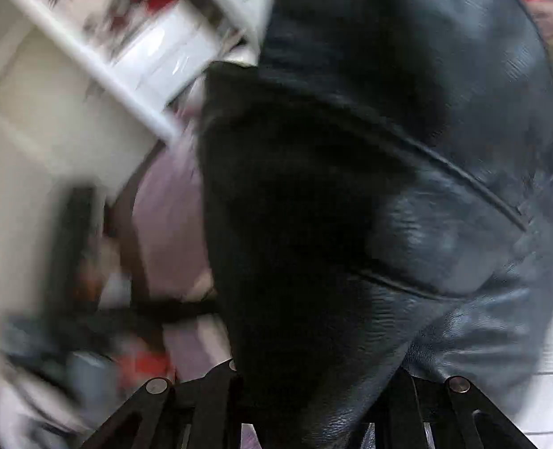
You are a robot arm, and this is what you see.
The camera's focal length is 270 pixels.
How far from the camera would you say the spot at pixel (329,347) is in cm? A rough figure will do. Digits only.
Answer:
6
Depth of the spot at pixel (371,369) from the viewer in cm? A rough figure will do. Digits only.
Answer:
6
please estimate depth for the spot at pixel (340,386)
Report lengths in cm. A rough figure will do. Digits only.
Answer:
6
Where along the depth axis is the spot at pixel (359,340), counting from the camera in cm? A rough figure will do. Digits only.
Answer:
6
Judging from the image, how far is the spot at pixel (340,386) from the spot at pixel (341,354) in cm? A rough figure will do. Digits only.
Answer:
1
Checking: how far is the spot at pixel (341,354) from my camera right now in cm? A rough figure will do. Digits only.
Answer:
6
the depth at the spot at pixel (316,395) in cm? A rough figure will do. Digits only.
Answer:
6
